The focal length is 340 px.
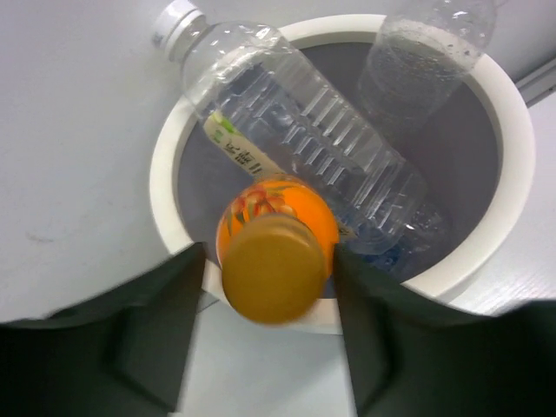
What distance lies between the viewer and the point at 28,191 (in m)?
0.296

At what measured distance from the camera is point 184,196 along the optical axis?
241mm

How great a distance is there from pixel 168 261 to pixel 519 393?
107 mm

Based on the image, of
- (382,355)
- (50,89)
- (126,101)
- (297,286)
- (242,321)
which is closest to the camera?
(382,355)

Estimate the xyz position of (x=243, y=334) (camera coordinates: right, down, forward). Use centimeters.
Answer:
(-5.0, 16.7, 45.0)

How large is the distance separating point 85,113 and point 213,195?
4.87 inches

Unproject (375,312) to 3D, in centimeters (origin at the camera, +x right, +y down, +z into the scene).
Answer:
(2.2, 2.4, 8.0)

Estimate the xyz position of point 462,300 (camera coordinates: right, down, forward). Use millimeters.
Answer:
(221, 111, 412)

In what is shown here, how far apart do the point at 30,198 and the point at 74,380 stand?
308 millimetres

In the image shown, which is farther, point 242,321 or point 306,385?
point 242,321

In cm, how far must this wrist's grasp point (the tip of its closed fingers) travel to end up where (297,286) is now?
2.8

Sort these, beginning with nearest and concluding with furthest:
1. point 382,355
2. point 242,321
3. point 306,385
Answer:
1. point 382,355
2. point 306,385
3. point 242,321

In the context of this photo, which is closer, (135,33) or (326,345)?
(135,33)

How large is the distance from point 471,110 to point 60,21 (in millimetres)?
286

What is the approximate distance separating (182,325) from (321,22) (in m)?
0.266

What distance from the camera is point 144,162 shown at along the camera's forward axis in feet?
1.095

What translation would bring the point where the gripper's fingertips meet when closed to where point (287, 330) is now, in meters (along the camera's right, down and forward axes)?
(0.015, 0.139, 0.291)

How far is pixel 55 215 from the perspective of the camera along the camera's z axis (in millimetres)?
326

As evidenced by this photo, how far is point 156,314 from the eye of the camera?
95 mm

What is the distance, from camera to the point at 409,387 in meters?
0.063

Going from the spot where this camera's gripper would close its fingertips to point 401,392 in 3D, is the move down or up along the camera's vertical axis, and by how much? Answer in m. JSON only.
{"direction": "down", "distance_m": 0.018}

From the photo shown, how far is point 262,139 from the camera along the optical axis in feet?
0.709

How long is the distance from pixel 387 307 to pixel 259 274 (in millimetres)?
59

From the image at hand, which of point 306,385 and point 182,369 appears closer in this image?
point 182,369

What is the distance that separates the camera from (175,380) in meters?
0.111

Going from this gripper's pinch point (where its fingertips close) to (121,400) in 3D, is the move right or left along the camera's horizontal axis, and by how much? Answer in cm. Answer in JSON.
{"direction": "left", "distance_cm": 2.9}

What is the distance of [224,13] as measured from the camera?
271mm
